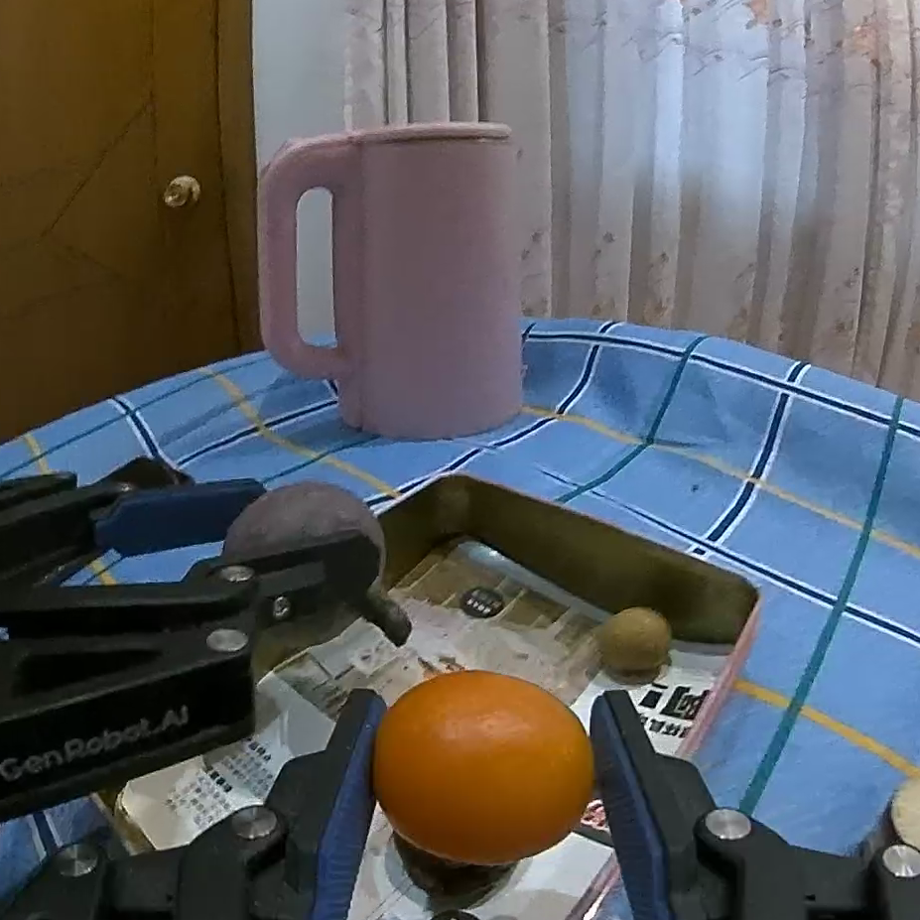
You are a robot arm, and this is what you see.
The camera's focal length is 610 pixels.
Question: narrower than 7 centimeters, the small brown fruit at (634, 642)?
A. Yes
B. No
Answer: A. Yes

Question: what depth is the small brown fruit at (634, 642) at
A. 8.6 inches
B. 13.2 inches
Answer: A. 8.6 inches

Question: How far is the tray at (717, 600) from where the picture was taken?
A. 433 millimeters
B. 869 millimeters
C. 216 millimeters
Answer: C. 216 millimeters

